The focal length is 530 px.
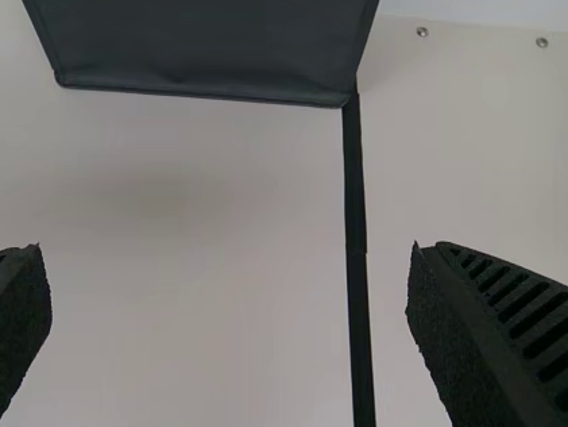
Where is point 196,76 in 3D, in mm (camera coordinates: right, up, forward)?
(-86, 133, 516)

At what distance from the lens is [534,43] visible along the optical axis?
0.62 metres

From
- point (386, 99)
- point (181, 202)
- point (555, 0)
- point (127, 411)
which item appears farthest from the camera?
point (555, 0)

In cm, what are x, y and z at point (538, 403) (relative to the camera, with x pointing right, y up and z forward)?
(3.4, -2.5, 7.1)

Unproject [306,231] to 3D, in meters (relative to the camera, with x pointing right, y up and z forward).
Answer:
(0.020, -0.017, 0.479)

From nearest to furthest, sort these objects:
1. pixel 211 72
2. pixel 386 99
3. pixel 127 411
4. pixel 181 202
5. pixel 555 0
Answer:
pixel 127 411, pixel 181 202, pixel 211 72, pixel 386 99, pixel 555 0

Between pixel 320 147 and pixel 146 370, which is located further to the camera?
pixel 320 147

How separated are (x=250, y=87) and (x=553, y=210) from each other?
31.8 centimetres

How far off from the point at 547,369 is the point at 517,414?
11 mm

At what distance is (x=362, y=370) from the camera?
0.43 m

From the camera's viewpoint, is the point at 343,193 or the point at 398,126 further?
the point at 398,126

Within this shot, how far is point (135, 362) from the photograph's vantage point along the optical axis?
413mm

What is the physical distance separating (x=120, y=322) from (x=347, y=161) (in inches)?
10.06

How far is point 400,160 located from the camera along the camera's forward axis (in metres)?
0.52

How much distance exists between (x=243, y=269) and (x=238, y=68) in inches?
7.56

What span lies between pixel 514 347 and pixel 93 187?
17.71 inches

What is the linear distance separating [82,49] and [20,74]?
0.09m

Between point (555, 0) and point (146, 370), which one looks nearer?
point (146, 370)

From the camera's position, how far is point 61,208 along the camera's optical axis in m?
0.47

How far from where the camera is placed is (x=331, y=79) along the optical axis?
20.38 inches

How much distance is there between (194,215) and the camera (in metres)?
0.47

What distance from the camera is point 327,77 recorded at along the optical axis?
1.691 ft

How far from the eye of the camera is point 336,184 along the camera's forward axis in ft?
1.66
